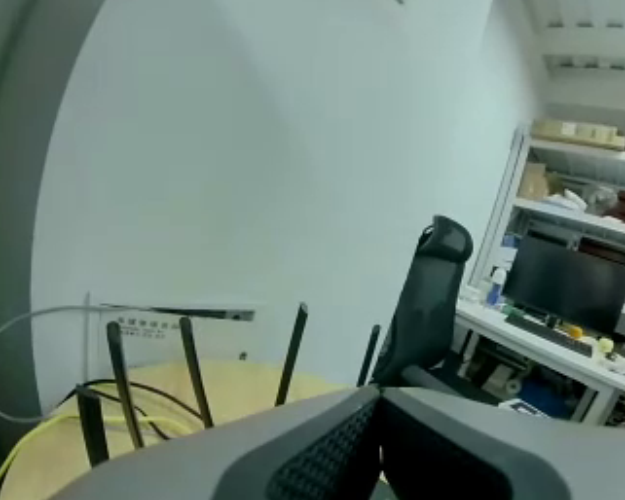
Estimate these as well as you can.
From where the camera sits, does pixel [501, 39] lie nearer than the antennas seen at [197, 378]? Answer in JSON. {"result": false}
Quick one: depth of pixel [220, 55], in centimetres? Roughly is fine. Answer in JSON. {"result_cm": 43}
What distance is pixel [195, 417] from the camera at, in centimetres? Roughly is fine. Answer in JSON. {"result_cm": 40}
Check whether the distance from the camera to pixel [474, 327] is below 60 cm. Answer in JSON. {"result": false}
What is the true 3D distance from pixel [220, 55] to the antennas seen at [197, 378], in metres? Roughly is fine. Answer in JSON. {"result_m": 0.47}
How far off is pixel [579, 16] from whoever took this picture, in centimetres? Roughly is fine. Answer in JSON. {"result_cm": 115}
